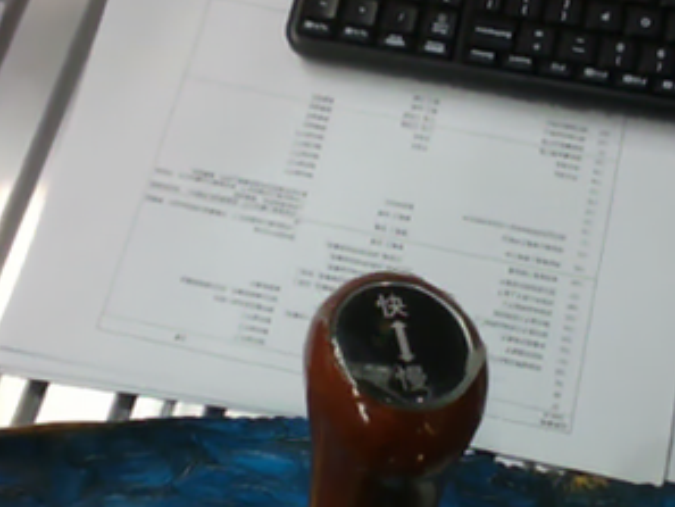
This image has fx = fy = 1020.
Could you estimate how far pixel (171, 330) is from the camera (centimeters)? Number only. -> 46.1
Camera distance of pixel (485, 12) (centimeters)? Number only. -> 49.2
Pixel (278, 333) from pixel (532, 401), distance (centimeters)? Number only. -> 11.6
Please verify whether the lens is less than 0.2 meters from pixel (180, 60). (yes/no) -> no
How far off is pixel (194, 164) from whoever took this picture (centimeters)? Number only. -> 49.3
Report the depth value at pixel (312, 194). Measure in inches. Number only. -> 19.0
